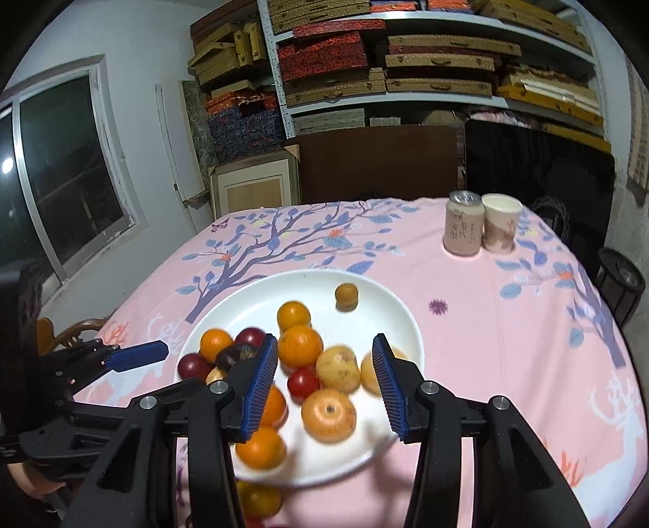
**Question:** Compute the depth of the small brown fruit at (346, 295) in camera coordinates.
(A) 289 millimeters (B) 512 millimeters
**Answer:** A

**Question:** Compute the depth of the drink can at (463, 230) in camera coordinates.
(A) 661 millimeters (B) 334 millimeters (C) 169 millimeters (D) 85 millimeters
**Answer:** B

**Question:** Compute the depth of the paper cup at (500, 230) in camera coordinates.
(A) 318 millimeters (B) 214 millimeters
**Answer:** A

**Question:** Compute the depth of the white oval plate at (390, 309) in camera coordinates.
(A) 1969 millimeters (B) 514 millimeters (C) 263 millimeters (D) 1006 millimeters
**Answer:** C

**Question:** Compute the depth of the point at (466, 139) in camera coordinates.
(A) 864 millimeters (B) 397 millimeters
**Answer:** A

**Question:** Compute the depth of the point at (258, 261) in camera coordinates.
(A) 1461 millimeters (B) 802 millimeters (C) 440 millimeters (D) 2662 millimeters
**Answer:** C

